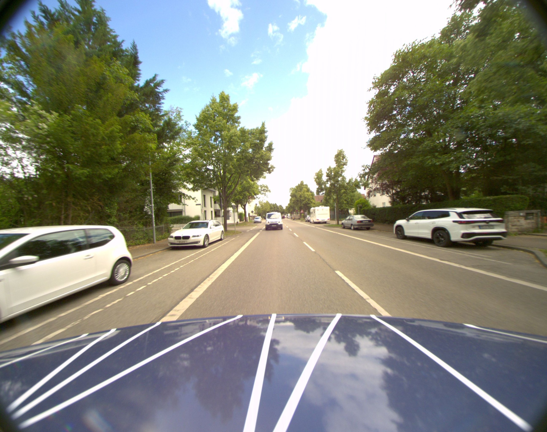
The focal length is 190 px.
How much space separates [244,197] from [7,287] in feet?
104

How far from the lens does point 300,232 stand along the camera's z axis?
18.1m

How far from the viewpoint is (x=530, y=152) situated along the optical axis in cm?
1069

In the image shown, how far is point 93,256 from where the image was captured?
13.2 feet

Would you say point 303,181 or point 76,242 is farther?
point 303,181

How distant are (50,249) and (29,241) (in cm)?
170

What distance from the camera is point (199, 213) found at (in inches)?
1305

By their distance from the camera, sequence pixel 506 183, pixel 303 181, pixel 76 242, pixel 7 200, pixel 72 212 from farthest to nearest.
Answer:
pixel 303 181 > pixel 506 183 > pixel 72 212 > pixel 7 200 > pixel 76 242

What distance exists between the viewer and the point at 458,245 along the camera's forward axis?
7.42m

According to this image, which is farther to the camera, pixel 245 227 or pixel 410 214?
pixel 245 227

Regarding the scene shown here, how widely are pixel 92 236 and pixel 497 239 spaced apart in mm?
12601

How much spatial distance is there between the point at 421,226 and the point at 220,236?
11.2 metres

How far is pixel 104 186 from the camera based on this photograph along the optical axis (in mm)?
8551

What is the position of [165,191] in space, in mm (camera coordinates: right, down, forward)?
(-8991, -2214, 15782)

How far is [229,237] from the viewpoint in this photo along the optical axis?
15339 millimetres

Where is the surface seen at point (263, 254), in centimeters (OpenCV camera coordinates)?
(-47, 160, 844)

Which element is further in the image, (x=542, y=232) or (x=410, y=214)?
(x=410, y=214)

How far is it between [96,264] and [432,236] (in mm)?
11752

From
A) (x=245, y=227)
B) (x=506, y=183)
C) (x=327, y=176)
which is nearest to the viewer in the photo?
(x=506, y=183)

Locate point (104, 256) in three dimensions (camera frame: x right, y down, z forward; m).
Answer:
(-3.77, 0.85, 4.25)

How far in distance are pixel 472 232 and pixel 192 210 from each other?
33728mm

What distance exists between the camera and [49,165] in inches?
260

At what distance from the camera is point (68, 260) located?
3723 millimetres
